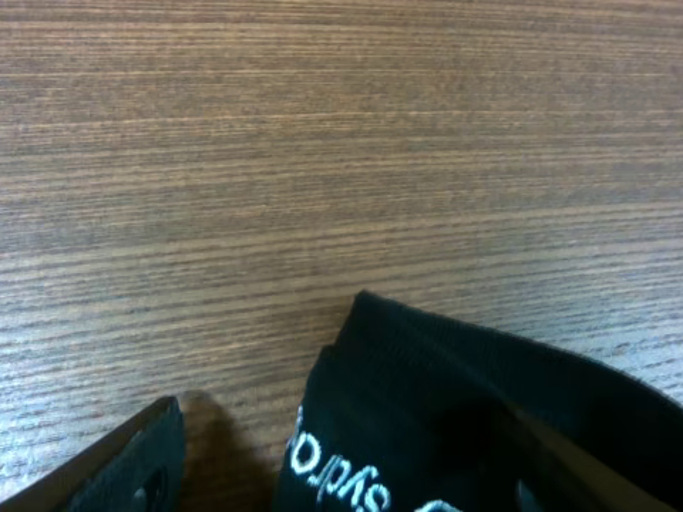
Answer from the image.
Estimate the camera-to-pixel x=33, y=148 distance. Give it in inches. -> 4.4 inches
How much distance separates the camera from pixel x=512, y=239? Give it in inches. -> 5.1 inches
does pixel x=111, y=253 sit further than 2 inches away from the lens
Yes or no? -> yes
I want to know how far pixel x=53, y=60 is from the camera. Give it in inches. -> 4.7 inches
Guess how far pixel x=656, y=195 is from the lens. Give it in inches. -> 5.7 inches
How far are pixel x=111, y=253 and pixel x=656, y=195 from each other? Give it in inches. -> 6.3 inches
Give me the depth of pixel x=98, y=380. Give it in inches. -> 3.9 inches
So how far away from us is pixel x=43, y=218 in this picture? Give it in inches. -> 4.2 inches
